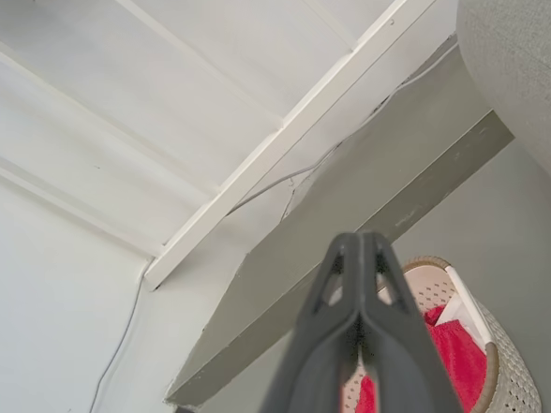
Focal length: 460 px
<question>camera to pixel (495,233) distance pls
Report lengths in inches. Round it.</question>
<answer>About 25 inches.</answer>
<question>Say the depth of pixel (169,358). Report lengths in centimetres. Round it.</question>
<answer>106 centimetres or so.</answer>
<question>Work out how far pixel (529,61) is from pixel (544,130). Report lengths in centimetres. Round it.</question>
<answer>approx 5 centimetres</answer>
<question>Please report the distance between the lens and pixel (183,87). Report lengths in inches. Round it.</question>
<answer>Looks like 42 inches.</answer>
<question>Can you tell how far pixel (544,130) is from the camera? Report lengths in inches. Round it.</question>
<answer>Approximately 12 inches.</answer>
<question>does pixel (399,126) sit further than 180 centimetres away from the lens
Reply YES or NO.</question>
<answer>NO</answer>
